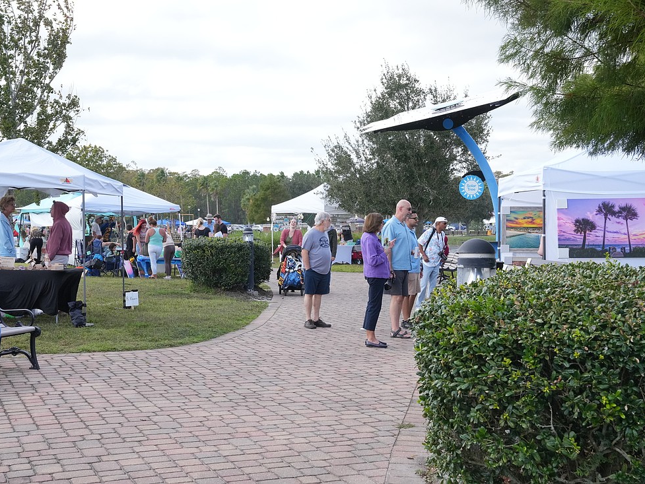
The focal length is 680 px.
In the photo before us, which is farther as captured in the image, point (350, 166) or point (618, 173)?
point (350, 166)

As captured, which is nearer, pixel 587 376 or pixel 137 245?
pixel 587 376

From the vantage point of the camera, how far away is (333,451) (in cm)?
485

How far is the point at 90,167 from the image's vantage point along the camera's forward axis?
40.6m

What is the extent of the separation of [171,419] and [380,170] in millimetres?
21920

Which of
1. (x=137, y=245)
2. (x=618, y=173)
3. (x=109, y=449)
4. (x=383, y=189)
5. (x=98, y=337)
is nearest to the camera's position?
(x=109, y=449)

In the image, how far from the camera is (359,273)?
23.1 meters

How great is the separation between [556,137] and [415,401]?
2.72 m

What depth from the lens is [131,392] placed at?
6.46 meters

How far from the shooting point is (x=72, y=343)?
8927 mm

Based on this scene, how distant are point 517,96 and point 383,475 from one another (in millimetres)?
3036

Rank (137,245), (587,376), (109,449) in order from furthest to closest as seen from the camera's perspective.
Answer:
(137,245), (109,449), (587,376)

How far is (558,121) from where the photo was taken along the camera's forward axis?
5048 mm

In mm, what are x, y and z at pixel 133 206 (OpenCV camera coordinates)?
(-6097, -1148, 21679)

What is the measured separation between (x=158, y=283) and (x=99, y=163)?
28.9 metres

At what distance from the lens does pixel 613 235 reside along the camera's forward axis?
1202cm

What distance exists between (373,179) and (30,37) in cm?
1348

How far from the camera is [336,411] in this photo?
594 centimetres

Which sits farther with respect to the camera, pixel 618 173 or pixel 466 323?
pixel 618 173

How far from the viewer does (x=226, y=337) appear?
988cm

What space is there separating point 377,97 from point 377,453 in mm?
24040

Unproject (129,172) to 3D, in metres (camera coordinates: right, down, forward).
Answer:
(-21.90, -7.93, 76.26)

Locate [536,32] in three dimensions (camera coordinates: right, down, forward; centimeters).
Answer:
(153, -150, 488)
